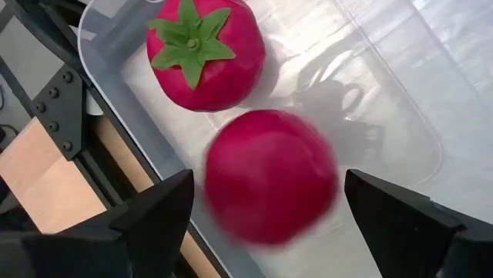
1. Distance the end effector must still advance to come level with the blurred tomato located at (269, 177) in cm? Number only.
1.1
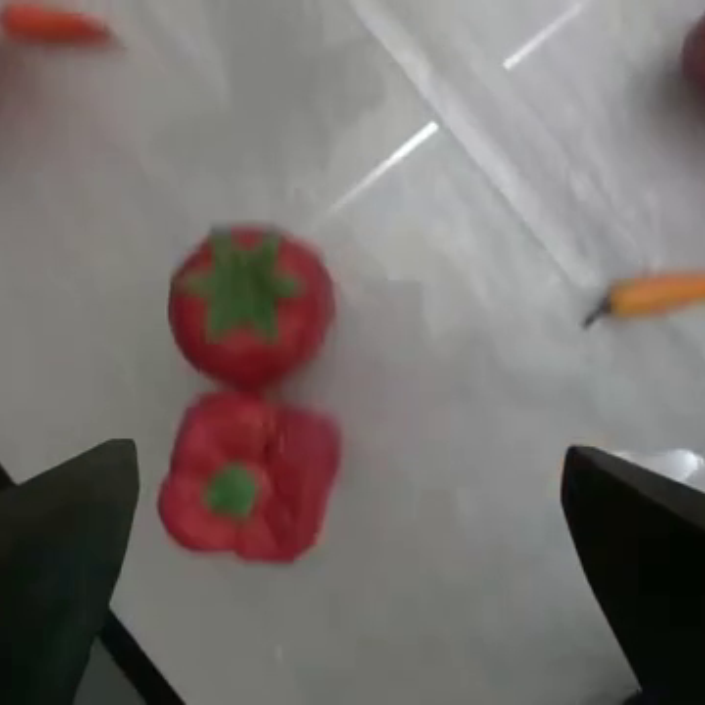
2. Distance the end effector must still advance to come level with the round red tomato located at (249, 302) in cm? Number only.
13.3
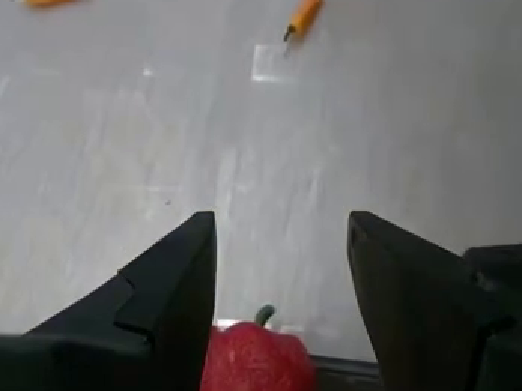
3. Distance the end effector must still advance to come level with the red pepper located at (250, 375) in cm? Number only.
4.7
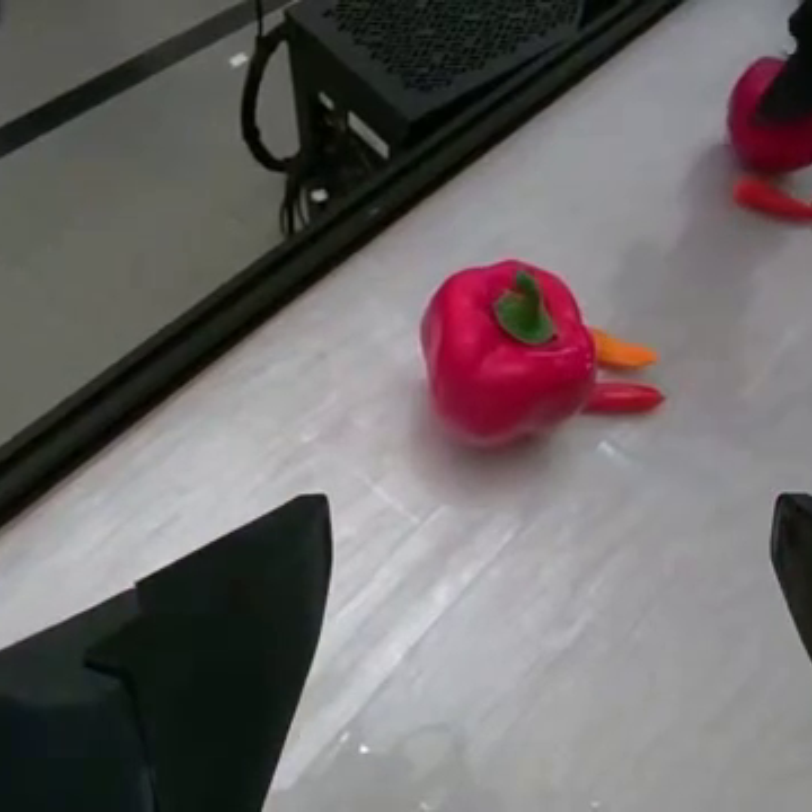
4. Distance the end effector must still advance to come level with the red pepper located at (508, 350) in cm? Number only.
18.6
